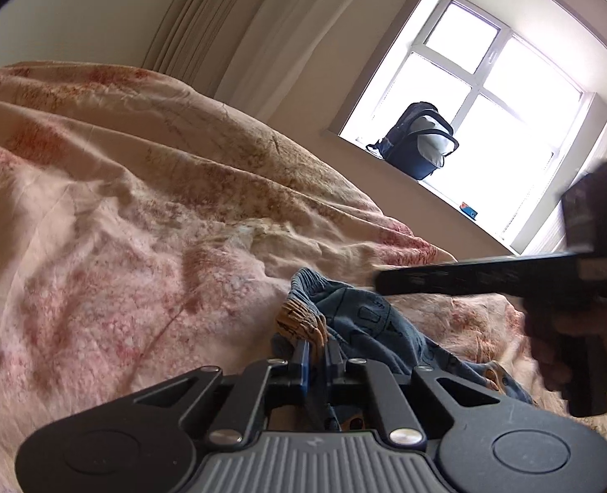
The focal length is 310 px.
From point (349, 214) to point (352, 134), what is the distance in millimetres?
1456

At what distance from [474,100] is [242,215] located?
2.357 meters

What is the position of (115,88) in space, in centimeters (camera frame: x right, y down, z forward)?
(-26.9, -23.1, 33.6)

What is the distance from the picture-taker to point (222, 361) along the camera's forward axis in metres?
0.161

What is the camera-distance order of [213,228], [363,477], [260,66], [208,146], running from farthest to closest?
1. [260,66]
2. [208,146]
3. [213,228]
4. [363,477]

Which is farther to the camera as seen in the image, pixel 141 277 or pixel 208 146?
pixel 208 146

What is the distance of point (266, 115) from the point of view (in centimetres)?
155.9

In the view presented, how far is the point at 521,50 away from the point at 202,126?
266.9cm

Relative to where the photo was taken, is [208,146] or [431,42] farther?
[431,42]

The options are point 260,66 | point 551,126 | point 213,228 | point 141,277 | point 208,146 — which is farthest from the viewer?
point 551,126

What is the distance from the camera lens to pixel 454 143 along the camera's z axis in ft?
5.092

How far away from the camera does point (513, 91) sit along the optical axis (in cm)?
176.4

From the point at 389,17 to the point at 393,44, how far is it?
0.171 meters

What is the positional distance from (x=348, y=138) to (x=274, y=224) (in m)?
1.473

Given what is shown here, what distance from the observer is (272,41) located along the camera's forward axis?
138.4 centimetres

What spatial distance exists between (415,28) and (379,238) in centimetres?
213.9

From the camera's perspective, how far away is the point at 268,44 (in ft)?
4.579

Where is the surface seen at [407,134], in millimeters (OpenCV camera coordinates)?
(573, -638, 1577)

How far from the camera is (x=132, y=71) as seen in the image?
368mm

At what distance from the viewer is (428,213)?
61.09 inches

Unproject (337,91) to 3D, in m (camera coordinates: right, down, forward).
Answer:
(0.173, -0.843, 1.508)

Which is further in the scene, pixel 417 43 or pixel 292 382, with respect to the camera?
pixel 417 43

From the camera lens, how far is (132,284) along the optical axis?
170 mm
